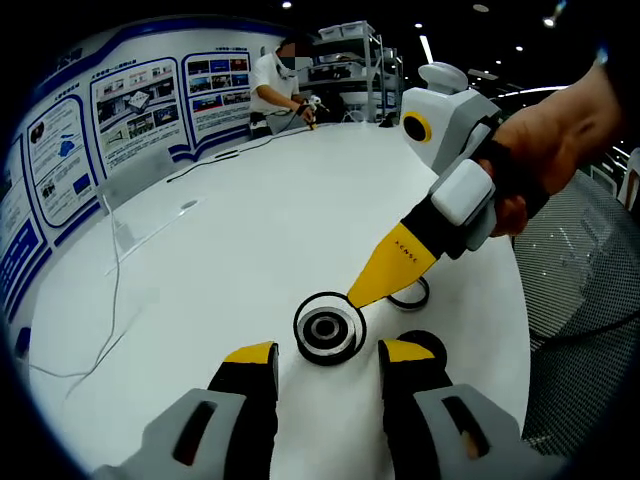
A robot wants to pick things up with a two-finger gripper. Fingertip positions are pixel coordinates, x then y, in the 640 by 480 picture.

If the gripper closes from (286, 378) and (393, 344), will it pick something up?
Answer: No

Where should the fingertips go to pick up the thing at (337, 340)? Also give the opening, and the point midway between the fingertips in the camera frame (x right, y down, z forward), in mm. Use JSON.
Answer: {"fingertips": [[281, 344], [380, 329]], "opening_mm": 76, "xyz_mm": [5, 69, 148]}

